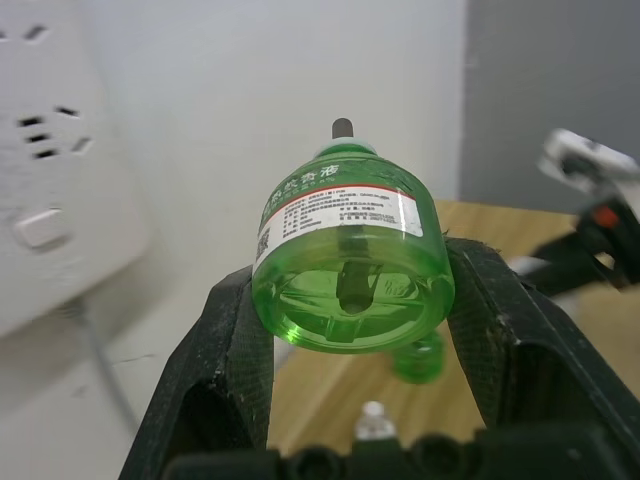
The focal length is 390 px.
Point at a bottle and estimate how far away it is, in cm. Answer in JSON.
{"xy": [352, 272], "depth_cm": 7.9}
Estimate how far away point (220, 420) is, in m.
0.07
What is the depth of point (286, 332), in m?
0.09
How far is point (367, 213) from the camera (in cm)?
7.8
